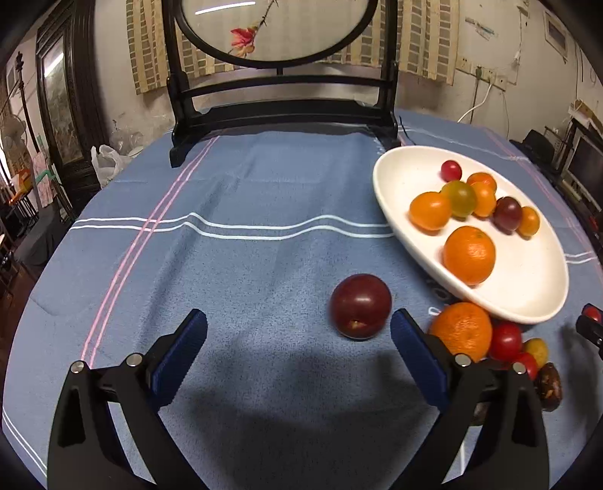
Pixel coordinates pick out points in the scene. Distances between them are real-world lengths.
Question: Determine the distance from point (247, 264) to point (251, 75).
Answer: 95.2 centimetres.

Question: the depth at point (338, 256)?
Answer: 17.6 centimetres.

Question: Calculate the distance from point (383, 238) to point (291, 231).
Answer: 8.0 centimetres.

Question: Which is closer: point (247, 264), point (313, 78)?
Answer: Point (247, 264).

Question: Give the 3D distance separating point (348, 238) and point (313, 78).
Answer: 26.1 centimetres.

Question: How much extra depth does point (251, 75) have over point (348, 238)?
Answer: 57.4 centimetres.

